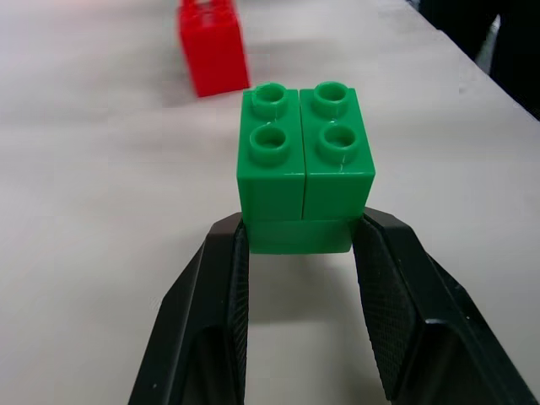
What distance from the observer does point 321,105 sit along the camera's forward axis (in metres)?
0.09

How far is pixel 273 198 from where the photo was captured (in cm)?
8.3

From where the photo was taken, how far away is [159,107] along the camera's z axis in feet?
0.58

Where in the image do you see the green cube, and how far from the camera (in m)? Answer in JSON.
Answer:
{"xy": [300, 167], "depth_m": 0.078}

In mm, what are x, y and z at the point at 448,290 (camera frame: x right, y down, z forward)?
(33, 17, 62)

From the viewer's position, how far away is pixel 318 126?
87 mm

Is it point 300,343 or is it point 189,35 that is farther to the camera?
point 189,35

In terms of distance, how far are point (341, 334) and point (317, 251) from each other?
0.03 meters

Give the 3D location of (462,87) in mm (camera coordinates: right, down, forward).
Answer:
(96, -57, 164)

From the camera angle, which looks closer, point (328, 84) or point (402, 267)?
point (402, 267)

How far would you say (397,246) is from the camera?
73 mm

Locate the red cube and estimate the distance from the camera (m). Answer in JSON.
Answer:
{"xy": [213, 46], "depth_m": 0.166}

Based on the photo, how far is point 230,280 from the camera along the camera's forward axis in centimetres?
6.8

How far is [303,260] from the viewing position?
0.10 metres

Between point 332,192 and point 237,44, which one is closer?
point 332,192

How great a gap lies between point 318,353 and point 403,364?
2.7cm

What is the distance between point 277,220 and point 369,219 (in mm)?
24

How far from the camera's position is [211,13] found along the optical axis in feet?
0.54

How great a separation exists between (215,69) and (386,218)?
129 millimetres
